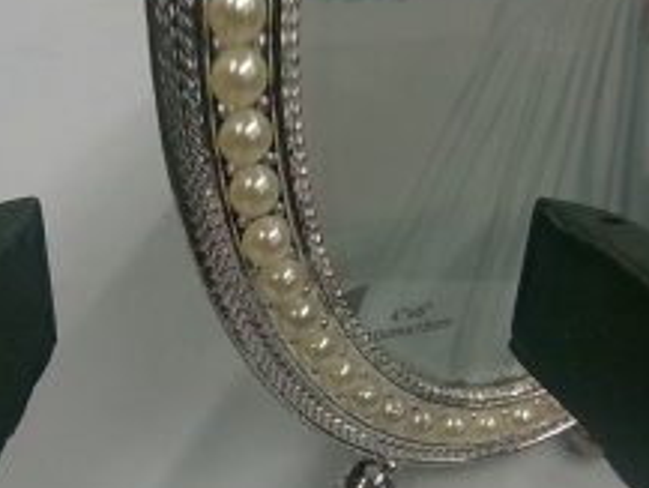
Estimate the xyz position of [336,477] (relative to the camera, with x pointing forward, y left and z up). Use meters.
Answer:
(0.135, -0.002, -0.049)

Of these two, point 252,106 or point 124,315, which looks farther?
point 124,315

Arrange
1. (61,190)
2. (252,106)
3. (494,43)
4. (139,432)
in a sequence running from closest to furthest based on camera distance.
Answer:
(252,106), (494,43), (139,432), (61,190)

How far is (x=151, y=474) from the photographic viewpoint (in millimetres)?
127

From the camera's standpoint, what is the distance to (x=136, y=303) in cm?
15.4

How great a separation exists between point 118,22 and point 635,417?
0.703 feet

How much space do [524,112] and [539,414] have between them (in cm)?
5.6

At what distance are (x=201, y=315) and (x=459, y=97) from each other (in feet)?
0.265

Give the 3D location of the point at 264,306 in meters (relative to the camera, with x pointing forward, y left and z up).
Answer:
(0.091, 0.009, -0.009)

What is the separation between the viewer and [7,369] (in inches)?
2.97

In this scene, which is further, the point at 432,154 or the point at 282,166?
the point at 432,154

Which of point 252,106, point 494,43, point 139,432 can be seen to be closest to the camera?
point 252,106

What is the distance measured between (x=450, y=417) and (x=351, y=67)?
0.213 feet

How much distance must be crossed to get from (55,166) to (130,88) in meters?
0.043

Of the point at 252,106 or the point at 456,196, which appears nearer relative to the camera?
the point at 252,106

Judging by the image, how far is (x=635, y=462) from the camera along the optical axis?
0.080 metres

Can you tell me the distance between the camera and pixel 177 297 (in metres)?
0.158

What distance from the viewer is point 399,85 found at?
0.336 feet

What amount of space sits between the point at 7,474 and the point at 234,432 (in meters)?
0.047

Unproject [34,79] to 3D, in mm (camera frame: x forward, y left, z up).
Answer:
(203, 94, 54)

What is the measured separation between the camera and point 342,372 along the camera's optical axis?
0.100m

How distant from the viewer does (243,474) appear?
131 mm

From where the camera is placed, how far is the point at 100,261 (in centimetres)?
16.0
